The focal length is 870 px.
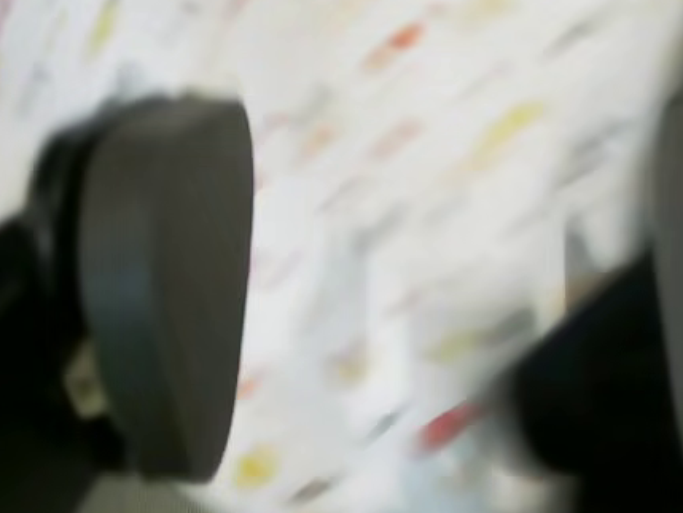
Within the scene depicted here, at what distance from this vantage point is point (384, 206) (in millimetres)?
249

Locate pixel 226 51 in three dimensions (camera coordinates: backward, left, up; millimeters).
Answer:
(-269, 34, 62)

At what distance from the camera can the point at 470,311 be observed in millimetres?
238

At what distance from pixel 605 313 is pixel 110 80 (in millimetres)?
172

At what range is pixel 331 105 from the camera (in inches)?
10.01

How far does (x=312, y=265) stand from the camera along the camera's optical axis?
0.260 m

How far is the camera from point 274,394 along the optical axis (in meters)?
0.268

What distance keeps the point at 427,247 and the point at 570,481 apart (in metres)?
0.074

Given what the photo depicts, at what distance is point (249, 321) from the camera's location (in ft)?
0.887

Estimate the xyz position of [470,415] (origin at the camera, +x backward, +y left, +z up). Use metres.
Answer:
(-0.239, -0.036, -0.044)

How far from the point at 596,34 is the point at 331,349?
116 millimetres

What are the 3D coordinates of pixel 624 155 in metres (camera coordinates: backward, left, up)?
(-0.216, -0.073, 0.026)

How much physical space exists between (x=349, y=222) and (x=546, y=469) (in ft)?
0.289

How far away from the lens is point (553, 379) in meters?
0.227

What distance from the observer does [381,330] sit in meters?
0.251

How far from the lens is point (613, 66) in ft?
0.710
